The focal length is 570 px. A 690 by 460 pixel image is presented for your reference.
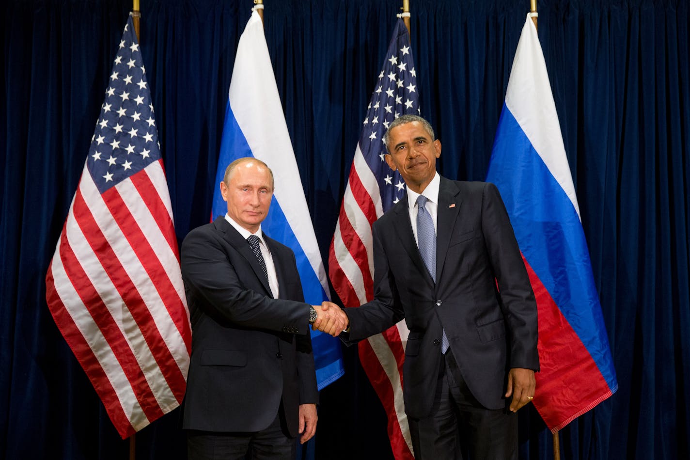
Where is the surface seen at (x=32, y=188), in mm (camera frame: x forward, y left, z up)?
(3543, 1935, 255)

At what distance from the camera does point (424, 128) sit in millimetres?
2592

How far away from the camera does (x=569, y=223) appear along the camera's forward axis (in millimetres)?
3072

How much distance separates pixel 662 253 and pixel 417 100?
1863 mm

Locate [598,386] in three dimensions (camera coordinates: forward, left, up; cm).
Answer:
(296, -132, -81)

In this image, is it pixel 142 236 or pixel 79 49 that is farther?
pixel 79 49

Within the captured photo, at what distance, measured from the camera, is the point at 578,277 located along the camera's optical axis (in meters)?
3.04

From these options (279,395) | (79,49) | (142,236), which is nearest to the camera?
(279,395)

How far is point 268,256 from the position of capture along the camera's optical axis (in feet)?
8.11

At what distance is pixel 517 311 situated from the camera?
223 centimetres

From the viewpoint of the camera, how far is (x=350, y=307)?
298cm

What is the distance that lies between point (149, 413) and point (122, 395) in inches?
6.4

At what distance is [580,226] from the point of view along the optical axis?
310cm

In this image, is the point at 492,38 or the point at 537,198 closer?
the point at 537,198

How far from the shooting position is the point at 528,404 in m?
3.53

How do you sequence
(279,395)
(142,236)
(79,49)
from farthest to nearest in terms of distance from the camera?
(79,49) → (142,236) → (279,395)

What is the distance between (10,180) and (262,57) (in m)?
1.78

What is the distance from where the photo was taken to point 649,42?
12.2 feet

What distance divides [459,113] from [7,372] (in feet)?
10.6

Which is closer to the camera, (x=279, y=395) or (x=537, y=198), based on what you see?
(x=279, y=395)

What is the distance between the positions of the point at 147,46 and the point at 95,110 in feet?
1.73

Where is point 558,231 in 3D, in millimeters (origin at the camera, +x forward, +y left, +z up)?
(3076, -1151, -8)

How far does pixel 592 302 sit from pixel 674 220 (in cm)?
111
